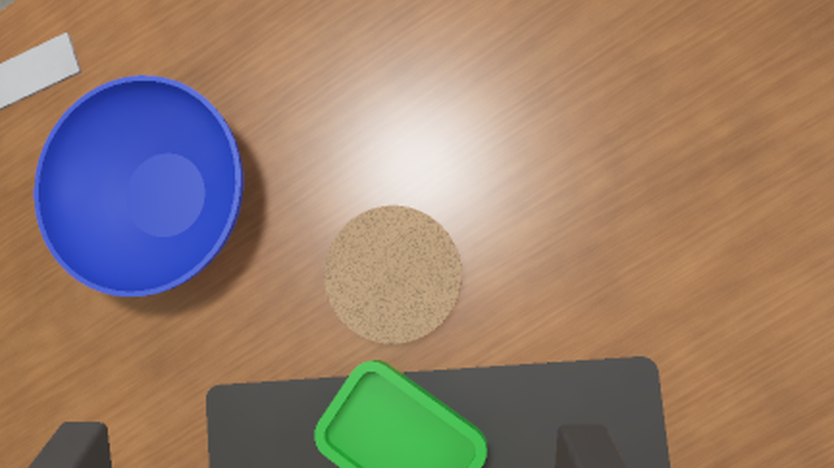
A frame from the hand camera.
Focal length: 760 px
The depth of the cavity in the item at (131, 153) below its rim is 4 centimetres.
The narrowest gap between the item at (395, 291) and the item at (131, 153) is 6 centimetres.
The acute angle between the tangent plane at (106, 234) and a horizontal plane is 36°.
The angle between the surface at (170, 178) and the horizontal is 0°.
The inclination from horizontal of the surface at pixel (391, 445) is 0°.
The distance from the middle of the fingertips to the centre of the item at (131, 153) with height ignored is 22 centimetres.
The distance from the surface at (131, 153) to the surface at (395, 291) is 20 centimetres.
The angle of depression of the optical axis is 81°.
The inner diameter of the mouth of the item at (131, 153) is 13 centimetres.
